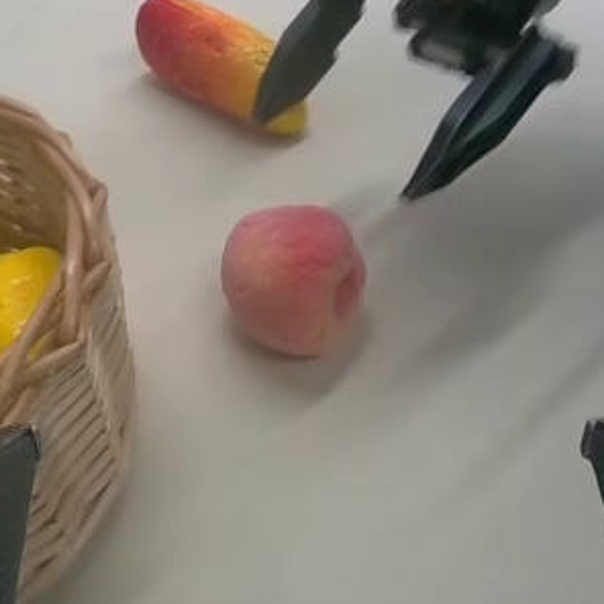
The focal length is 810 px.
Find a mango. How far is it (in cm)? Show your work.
Position in the image: (217, 58)
Edges: (205, 107), (244, 21)
Size in the image = sqrt((244 - 205)^2 + (107 - 21)^2) = 94 px
Actual size ≈ 4.7 cm
Depth = focal length * actual size / size in the image = 810 * 4.7 / 94 = 40.5 cm
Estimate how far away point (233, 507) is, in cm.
29.4
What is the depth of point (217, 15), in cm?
40.8
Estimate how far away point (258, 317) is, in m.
0.308
